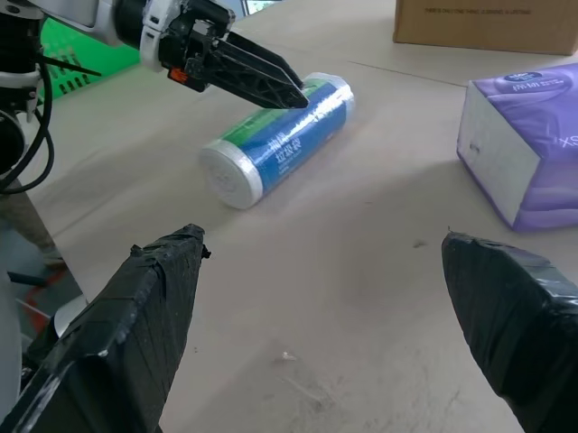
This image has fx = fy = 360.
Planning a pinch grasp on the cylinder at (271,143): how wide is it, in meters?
0.053m
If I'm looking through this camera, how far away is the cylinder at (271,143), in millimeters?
269mm
